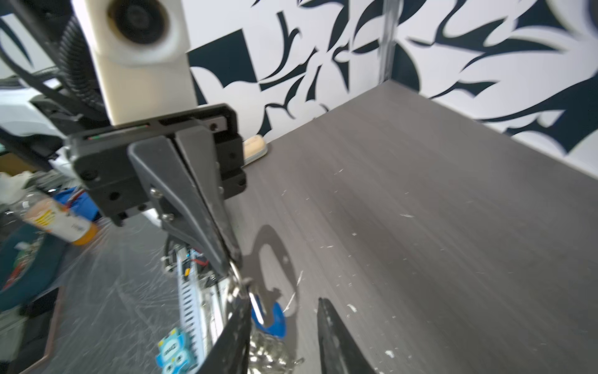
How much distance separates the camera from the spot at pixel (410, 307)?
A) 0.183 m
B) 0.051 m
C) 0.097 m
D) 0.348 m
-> D
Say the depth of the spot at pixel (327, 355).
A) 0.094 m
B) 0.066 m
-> B
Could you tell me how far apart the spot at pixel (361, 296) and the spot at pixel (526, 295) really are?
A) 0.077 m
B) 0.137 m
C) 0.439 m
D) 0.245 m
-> D
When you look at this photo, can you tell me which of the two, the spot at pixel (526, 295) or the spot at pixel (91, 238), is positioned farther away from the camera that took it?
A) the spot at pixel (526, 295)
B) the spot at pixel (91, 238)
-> B
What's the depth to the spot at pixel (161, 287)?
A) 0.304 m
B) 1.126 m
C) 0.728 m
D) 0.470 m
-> D
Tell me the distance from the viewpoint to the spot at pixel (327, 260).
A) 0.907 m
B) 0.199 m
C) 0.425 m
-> C
